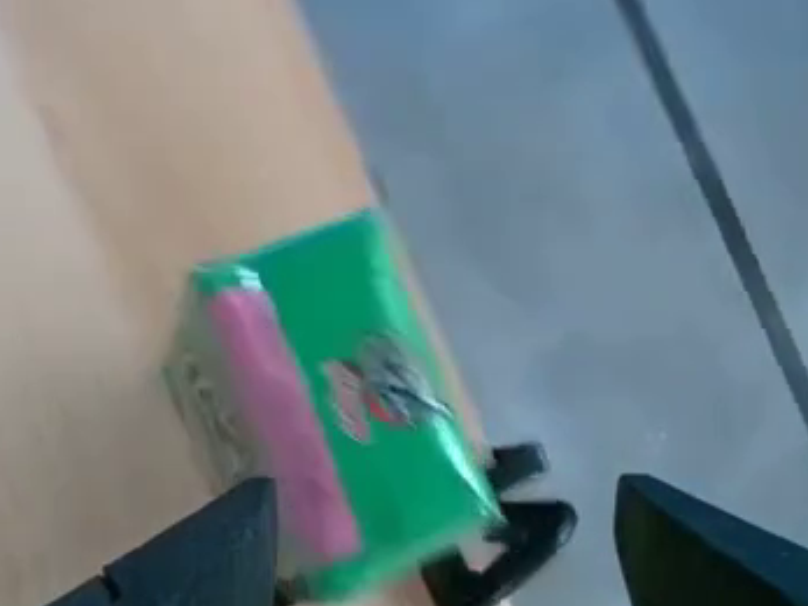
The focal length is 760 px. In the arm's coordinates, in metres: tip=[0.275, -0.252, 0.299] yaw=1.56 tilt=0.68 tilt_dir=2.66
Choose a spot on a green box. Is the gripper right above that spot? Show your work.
Green box: at (322, 411)
Where the gripper would land: (374, 517)
Error right in the picture ≈ -0.010 m
Error up in the picture ≈ 0.020 m
Picture right, in the arm's axes = (cos(yaw), sin(yaw)) = (cos(1.56), sin(1.56)) = (0.011, 1.000)
Picture up, in the arm's axes = (-sin(yaw), cos(yaw)) = (-1.000, 0.011)
Move = error right × picture right + error up × picture up = -0.010 × (0.011, 1.000) + 0.020 × (-1.000, 0.011) = (-0.020, -0.010) m
New position = tip + move = (0.275, -0.252) + (-0.020, -0.010) = (0.255, -0.262) m
Length of the move = √((-0.020)² + (-0.010)²) = 0.022 m
Lined up (within 0.02 m)? 0.022 ≥ 0.02, so no
